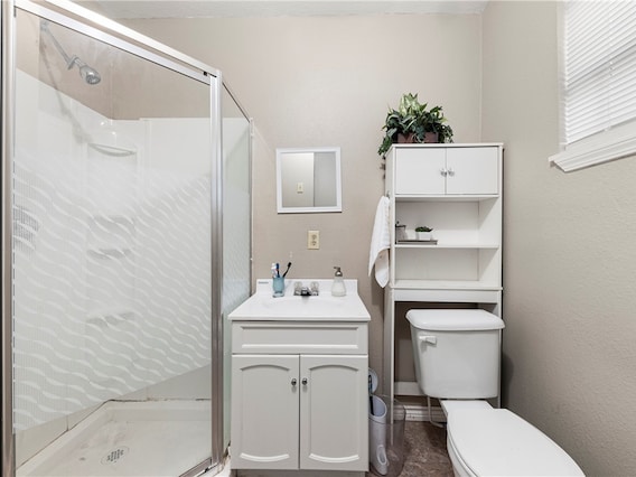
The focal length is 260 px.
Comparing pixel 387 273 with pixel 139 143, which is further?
pixel 387 273

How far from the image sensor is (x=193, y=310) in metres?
1.31

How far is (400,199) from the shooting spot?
1.68 m

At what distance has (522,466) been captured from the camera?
2.61 feet

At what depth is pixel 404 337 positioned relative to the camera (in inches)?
68.8

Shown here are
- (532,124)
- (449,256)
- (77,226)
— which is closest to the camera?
(77,226)

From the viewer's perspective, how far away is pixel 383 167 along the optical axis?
178 centimetres

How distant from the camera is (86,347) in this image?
1.09 metres

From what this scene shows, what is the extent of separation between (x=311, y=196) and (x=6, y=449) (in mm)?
1688

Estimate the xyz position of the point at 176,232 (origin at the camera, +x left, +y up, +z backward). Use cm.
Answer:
(68, 3, -128)

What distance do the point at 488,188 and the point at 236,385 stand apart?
1690 millimetres

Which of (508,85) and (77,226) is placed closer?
(77,226)

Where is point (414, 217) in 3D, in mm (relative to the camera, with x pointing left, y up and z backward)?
(-650, 138, -1726)

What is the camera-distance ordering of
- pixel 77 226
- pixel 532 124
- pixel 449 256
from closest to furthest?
pixel 77 226, pixel 532 124, pixel 449 256

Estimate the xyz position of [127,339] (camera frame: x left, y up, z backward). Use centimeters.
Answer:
(85, -45, -119)

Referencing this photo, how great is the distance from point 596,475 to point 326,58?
2.44m

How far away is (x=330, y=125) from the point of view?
1.79m

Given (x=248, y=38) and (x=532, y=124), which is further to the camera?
(x=248, y=38)

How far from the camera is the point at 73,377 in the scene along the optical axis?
3.44ft

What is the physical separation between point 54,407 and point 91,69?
139cm

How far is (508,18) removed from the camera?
4.70ft

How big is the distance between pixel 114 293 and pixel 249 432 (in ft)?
2.86

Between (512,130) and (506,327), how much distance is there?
1.10 metres
